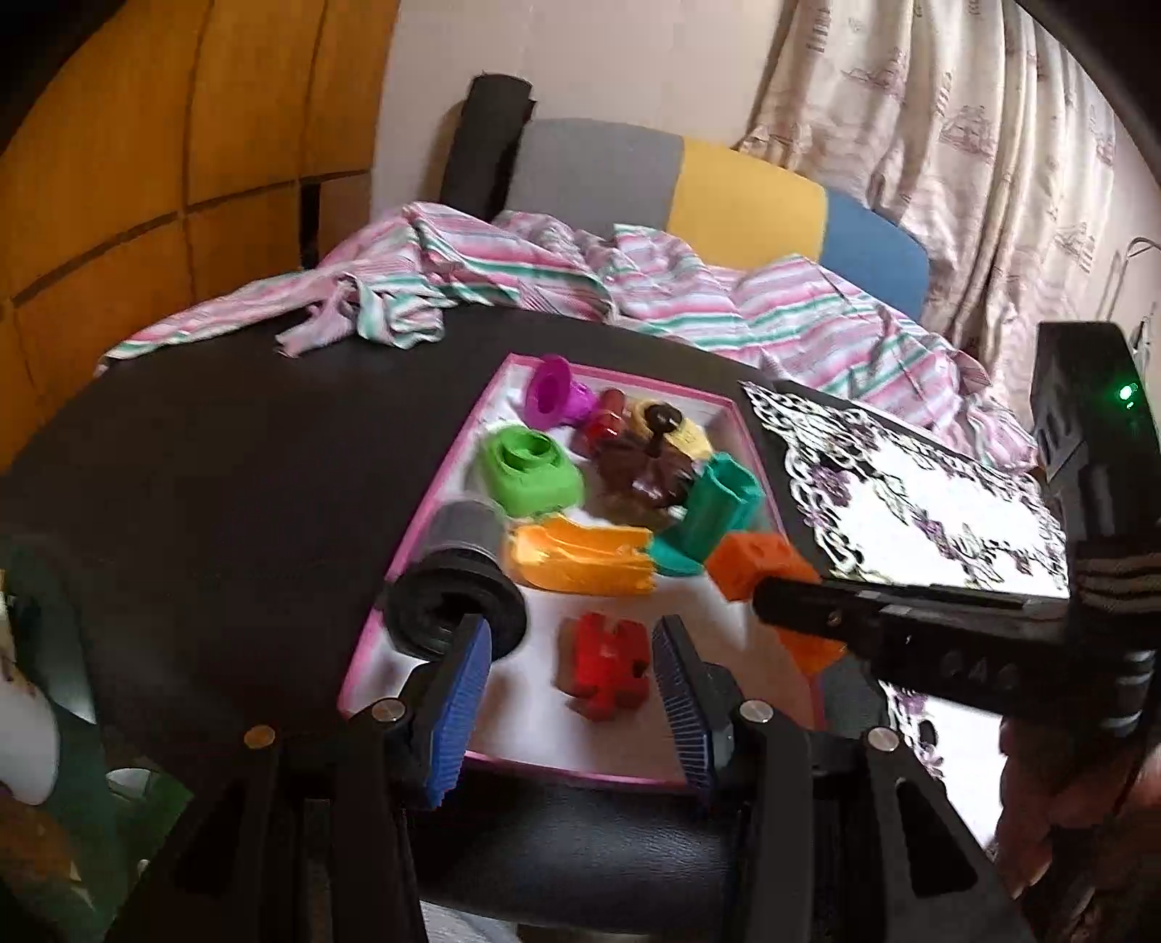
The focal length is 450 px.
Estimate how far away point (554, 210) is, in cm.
83.9
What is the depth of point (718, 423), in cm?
34.6
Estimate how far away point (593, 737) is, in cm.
16.3
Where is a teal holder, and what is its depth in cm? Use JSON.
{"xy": [723, 502], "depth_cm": 21.1}
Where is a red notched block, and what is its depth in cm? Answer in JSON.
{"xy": [610, 656], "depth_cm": 17.7}
